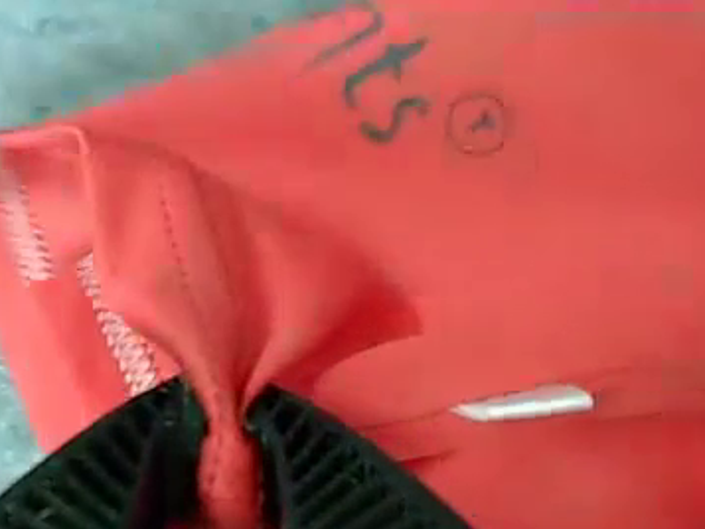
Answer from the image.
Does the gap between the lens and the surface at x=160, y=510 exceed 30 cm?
no
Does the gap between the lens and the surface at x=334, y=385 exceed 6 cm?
yes
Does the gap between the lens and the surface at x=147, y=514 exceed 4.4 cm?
yes
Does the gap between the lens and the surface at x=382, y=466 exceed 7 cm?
yes
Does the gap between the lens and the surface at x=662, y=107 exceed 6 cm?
yes
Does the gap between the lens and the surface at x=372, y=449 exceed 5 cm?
yes
